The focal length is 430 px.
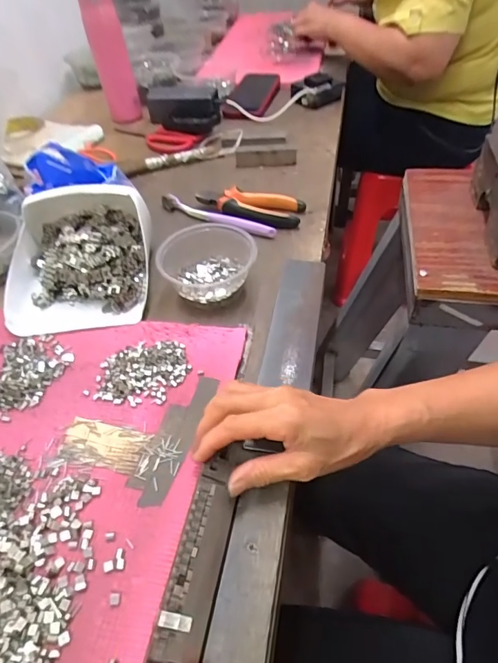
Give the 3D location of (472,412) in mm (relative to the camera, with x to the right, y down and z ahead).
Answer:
(175, 64, 338)

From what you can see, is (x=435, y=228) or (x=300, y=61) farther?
(x=300, y=61)

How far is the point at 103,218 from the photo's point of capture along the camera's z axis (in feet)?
1.687

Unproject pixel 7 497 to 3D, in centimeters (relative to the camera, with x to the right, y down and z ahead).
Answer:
(-18.9, 13.0, 33.6)

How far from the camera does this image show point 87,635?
0.904 feet

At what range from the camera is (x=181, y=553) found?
0.293m

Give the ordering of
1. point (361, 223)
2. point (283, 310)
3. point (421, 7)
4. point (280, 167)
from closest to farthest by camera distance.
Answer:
point (283, 310) → point (280, 167) → point (421, 7) → point (361, 223)

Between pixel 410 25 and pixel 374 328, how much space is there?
0.617 m

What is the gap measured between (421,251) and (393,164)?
2.005 ft

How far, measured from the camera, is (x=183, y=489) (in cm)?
33.3

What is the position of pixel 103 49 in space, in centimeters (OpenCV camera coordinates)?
(-25.8, -50.1, 76.4)

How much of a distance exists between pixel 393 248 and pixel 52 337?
0.607 metres

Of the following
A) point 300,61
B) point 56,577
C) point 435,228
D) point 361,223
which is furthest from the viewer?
point 361,223

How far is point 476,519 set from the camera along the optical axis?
42.7 centimetres

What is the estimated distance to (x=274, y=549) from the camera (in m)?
0.312

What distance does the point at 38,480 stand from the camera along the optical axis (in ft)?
1.135

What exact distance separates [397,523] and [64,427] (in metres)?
0.343

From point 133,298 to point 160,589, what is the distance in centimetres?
28.6

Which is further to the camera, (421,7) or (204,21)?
(204,21)

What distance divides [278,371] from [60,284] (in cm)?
26.2

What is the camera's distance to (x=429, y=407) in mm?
335

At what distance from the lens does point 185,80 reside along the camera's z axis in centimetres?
82.9

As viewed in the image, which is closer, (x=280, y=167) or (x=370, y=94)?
(x=280, y=167)
